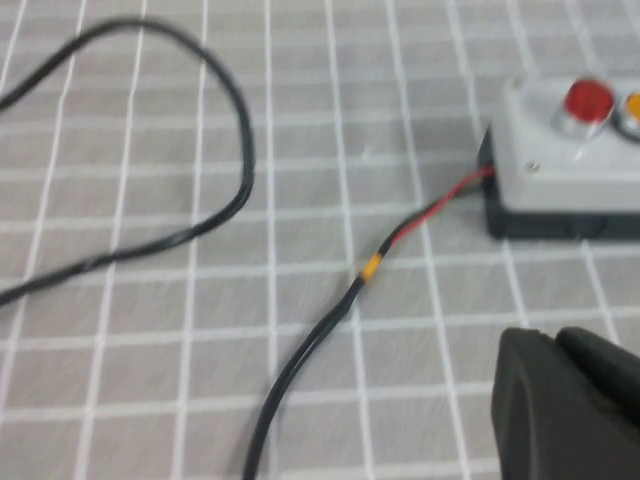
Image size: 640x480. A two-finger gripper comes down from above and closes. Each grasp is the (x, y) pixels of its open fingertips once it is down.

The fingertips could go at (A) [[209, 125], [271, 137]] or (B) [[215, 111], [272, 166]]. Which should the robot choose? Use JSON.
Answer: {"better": "A", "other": "finger_hits_object"}

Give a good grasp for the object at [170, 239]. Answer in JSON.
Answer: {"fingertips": [[197, 131], [289, 145]]}

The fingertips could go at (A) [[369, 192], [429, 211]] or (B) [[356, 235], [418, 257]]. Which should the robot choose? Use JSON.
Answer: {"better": "B", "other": "misses"}

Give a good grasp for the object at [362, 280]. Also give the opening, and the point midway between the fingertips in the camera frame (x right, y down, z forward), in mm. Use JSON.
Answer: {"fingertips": [[343, 269], [383, 294]], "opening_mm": 29, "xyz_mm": [24, 21, 361]}

